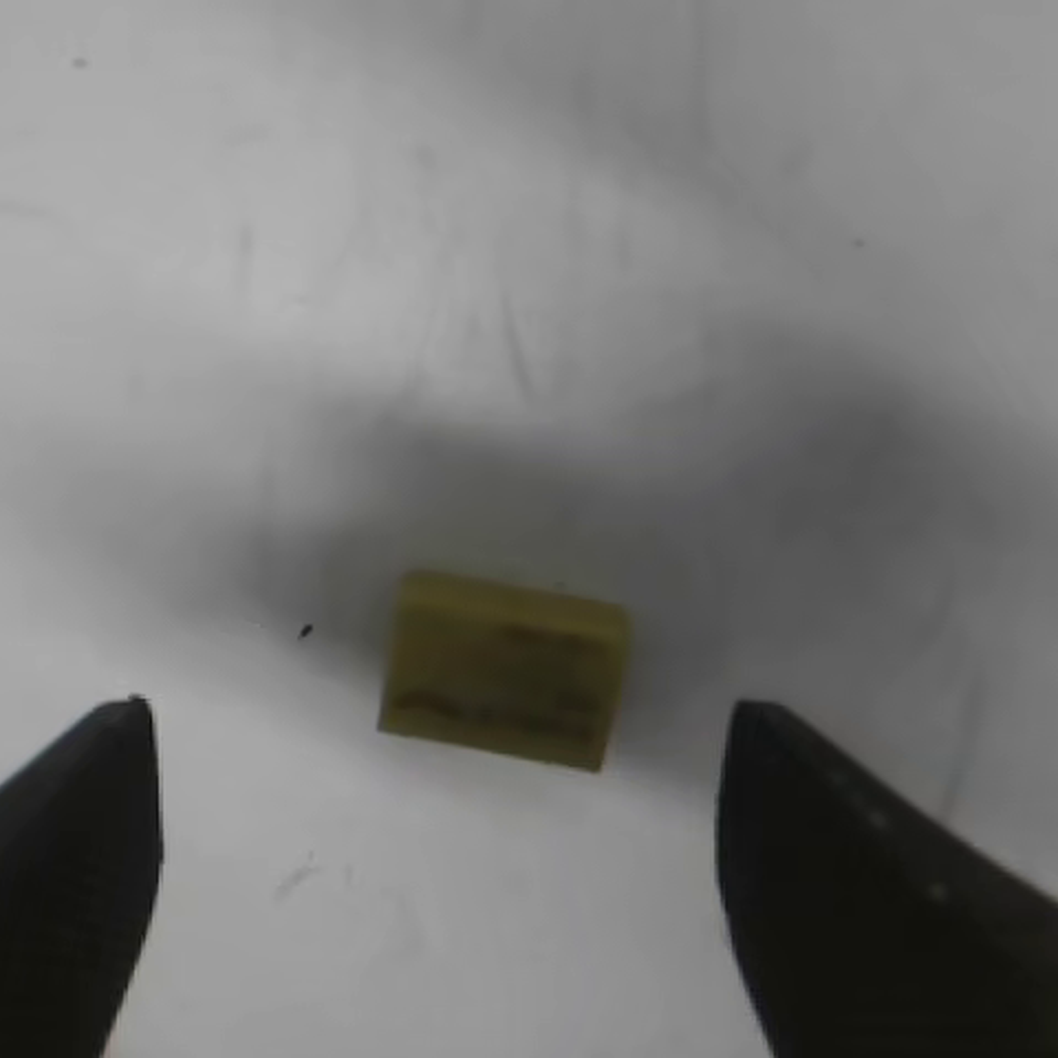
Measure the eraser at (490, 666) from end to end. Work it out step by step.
Physical size ≈ 3.1 cm
Endpoints: (390, 648), (620, 691)
Size in the image = √((620 − 390)² + (691 − 648)²) = 234 px
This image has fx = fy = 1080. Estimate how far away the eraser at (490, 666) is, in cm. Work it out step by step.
Distance = focal length × physical size ÷ size in the image = 1080 × 3.1 ÷ 234 = 14.3 cm
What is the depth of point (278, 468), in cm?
15.4
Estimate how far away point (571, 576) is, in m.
0.153
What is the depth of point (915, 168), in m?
0.135
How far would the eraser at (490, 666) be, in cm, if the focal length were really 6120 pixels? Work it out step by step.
Distance = focal length × physical size ÷ size in the image = 6120 × 3.1 ÷ 234 = 81.1 cm
